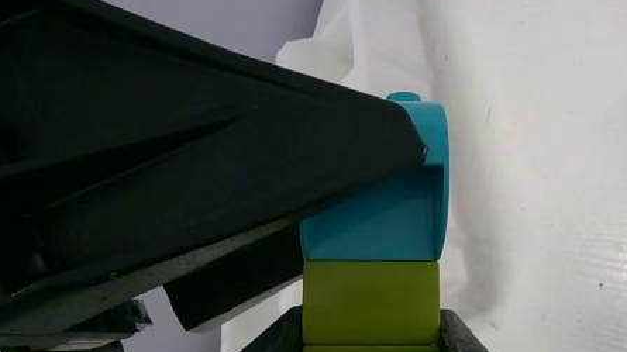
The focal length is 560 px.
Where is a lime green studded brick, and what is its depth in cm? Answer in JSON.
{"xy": [358, 303], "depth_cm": 12.4}
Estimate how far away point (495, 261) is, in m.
0.36
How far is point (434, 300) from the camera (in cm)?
12.5
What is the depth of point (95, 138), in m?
0.10
